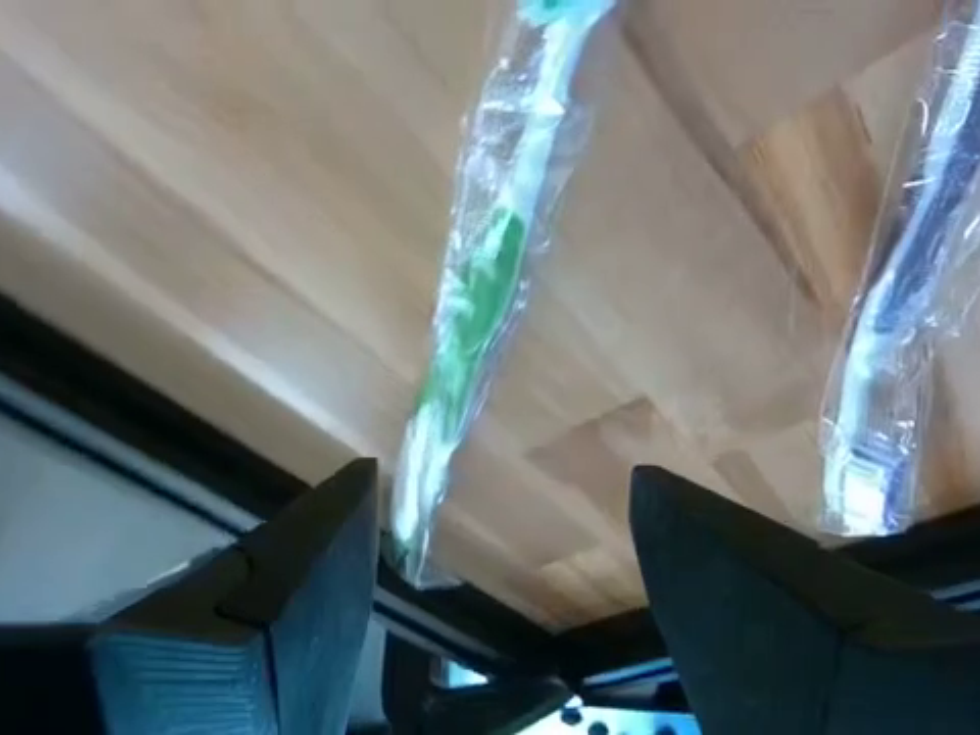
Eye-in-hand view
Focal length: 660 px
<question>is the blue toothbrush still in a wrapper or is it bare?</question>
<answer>it's still in a clear plastic wrapper.</answer>
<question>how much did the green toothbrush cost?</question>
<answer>can't tell from the photo</answer>
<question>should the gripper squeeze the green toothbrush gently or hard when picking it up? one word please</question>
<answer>gently</answer>
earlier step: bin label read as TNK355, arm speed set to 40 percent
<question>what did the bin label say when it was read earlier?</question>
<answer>the bin label said TNK355.</answer>
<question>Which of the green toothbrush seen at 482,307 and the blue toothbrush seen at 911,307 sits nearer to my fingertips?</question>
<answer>green toothbrush</answer>
